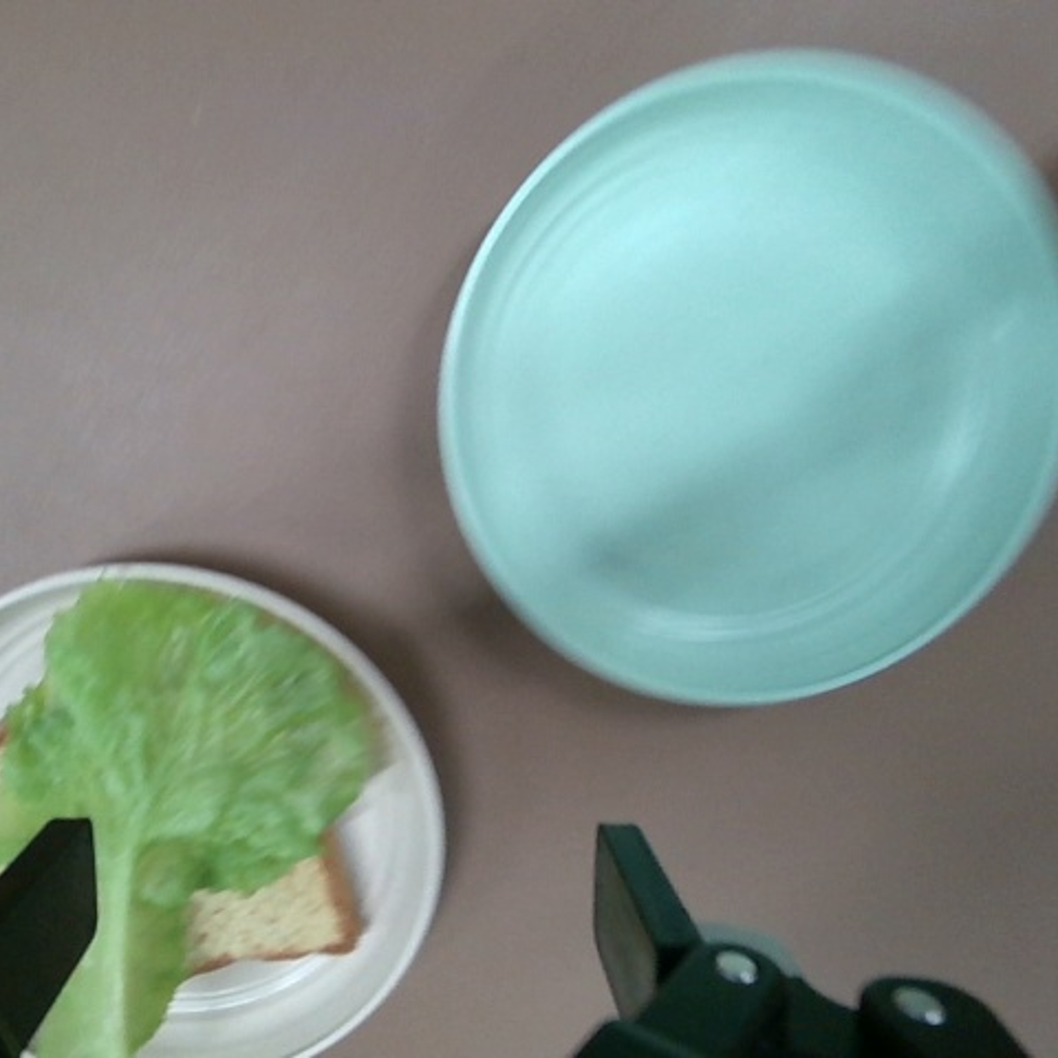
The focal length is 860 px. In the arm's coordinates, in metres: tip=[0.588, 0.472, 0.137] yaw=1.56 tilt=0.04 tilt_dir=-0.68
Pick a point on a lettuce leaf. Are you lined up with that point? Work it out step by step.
Lettuce leaf: at (188, 721)
Where the gripper would land: (388, 639)
Error right in the image ≈ -0.064 m
Error up in the image ≈ -0.017 m
Image right, in the arm's axes = (cos(yaw), sin(yaw)) = (cos(1.56), sin(1.56)) = (0.011, 1.000)
Image up, in the arm's axes = (-sin(yaw), cos(yaw)) = (-1.000, 0.011)
Move = error right · image right + error up · image up = -0.064 · (0.011, 1.000) + (-0.017) · (-1.000, 0.011) = (0.016, -0.064) m
New position = tip + move = (0.588, 0.472) + (0.016, -0.064) = (0.604, 0.408) m
Length of the move = √(0.016² + (-0.064)²) = 0.066 m
Lined up (within 0.02 m)? 0.066 ≥ 0.02, so no
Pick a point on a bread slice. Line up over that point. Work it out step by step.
Bread slice: at (300, 915)
Where the gripper would land: (388, 639)
Error right in the image ≈ -0.032 m
Error up in the image ≈ -0.095 m
Image right, in the arm's axes = (cos(yaw), sin(yaw)) = (cos(1.56), sin(1.56)) = (0.011, 1.000)
Image up, in the arm's axes = (-sin(yaw), cos(yaw)) = (-1.000, 0.011)
Move = error right · image right + error up · image up = -0.032 · (0.011, 1.000) + (-0.095) · (-1.000, 0.011) = (0.095, -0.033) m
New position = tip + move = (0.588, 0.472) + (0.095, -0.033) = (0.683, 0.439) m
Length of the move = √(0.095² + (-0.033)²) = 0.101 m
Lined up already (within 0.02 m)? 0.101 ≥ 0.02, so no
